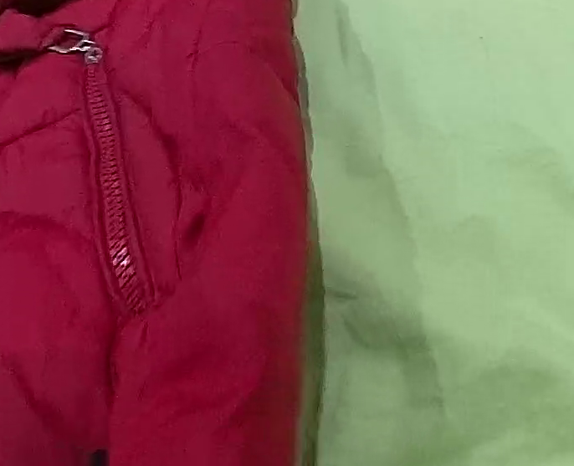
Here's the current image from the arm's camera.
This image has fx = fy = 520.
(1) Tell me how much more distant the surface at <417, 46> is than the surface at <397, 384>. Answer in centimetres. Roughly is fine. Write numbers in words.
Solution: Six centimetres.
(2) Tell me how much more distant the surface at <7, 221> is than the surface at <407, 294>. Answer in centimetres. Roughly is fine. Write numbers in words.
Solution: Three centimetres.
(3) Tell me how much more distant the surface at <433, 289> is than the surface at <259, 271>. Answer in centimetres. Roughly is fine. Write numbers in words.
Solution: Four centimetres.
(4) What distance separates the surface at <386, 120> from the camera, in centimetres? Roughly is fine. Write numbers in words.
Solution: Twenty centimetres.
